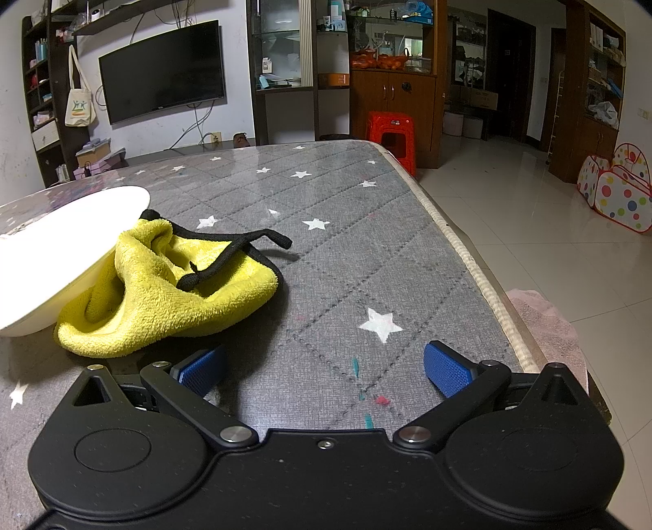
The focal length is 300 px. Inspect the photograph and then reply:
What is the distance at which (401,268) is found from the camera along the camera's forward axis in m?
0.216

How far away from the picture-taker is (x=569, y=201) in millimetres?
2012

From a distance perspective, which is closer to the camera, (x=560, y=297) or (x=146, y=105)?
(x=560, y=297)

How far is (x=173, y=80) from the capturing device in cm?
172.8

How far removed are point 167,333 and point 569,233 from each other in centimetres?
225.0

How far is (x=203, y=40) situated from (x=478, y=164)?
2.599 metres

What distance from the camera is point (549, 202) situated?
195.7 cm

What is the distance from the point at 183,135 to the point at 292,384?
2459 millimetres

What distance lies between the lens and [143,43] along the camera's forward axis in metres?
1.470

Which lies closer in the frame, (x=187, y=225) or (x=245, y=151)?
(x=187, y=225)

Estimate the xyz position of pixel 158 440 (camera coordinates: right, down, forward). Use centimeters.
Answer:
(-3.4, 3.5, 4.9)

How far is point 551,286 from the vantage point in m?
1.159

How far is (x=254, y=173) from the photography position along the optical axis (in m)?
0.390

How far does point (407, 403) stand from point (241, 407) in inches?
3.14

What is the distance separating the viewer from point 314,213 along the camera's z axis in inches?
11.39

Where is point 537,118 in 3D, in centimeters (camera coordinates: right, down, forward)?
(314.1, -225.6, 330.1)

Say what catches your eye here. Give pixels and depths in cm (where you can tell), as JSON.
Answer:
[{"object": "pink cloth", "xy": [546, 322], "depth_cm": 49.2}, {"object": "red stool", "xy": [391, 135], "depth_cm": 186.9}, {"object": "yellow cloth", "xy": [163, 290], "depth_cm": 12.3}, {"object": "bowl", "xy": [61, 253]}]

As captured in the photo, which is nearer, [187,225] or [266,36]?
[187,225]
